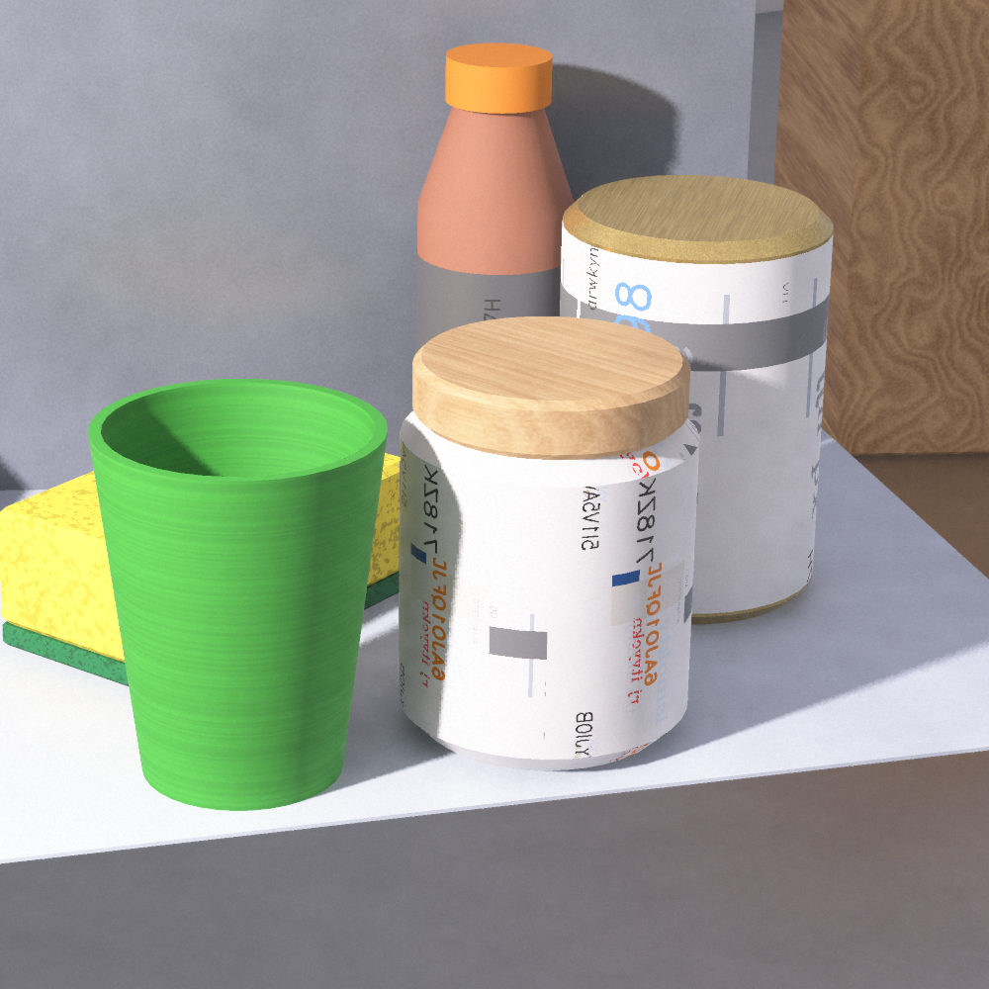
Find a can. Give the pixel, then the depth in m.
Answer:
(741, 348), 0.811 m

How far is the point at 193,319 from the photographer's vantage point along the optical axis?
0.914 metres

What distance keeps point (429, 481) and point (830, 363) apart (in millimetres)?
2575

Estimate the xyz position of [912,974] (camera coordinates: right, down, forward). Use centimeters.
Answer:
(30.8, 35.4, 225.1)

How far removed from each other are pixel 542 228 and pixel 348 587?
17.2 cm

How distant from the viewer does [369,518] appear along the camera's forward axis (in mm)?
722

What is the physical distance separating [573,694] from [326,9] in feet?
0.802

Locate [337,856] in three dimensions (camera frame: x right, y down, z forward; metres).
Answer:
(-0.123, 0.286, 2.405)

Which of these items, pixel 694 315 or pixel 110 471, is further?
pixel 694 315

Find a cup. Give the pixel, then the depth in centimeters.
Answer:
(239, 580), 70.4 centimeters

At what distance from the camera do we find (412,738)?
0.773m

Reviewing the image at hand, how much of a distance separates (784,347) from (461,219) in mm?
102

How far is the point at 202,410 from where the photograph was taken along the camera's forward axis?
0.755 m

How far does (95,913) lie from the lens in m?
2.314

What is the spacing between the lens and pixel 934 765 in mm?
2575

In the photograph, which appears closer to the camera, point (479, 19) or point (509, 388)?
point (509, 388)

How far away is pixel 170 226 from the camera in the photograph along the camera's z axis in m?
0.903

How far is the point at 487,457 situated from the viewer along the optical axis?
73.0 cm
